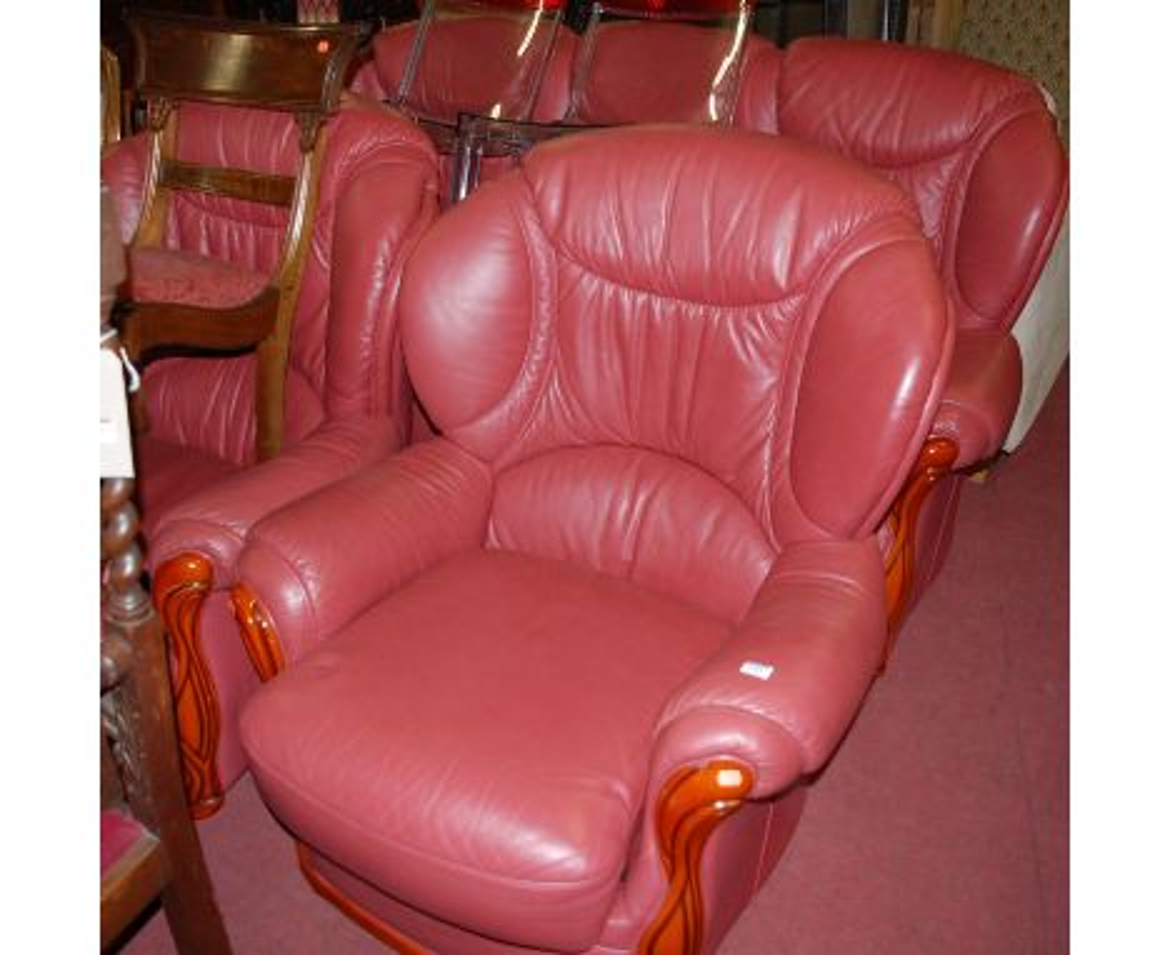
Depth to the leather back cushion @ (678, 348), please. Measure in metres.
Around 2.25 metres
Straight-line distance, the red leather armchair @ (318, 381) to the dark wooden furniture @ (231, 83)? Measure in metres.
Around 0.48 metres
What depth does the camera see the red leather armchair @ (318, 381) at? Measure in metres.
Around 2.54 metres
